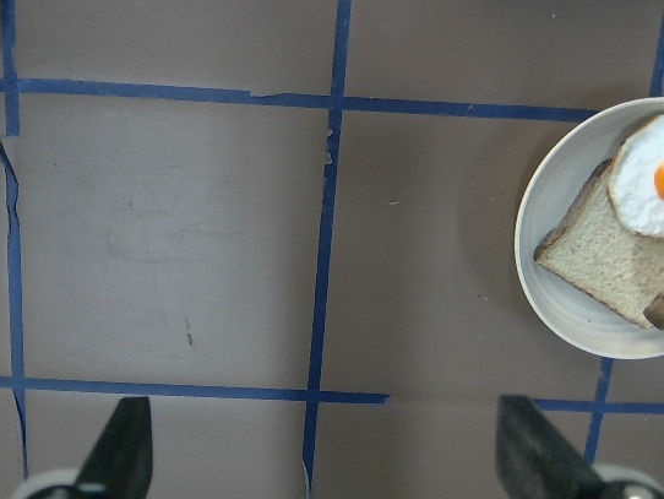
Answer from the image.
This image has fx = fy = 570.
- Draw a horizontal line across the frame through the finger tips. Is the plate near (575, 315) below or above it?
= above
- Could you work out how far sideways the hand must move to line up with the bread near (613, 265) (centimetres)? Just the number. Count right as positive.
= 24.4
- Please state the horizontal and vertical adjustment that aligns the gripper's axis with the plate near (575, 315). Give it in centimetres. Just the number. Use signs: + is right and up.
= [22.4, -6.2]
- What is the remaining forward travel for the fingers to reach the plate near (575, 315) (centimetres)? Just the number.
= 28.9
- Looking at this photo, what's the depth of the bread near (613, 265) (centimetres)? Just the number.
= 43.4
